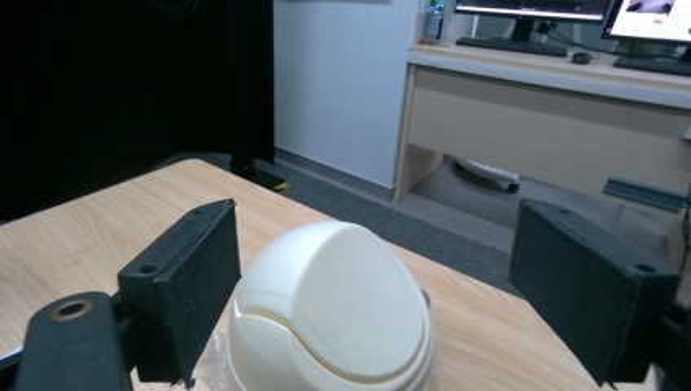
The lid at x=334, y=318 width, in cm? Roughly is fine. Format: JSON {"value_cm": 11}
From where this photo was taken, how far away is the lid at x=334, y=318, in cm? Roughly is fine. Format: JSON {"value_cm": 19}
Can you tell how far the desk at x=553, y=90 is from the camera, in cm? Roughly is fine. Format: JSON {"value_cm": 117}
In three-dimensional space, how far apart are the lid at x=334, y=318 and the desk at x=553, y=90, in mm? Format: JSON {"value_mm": 1271}
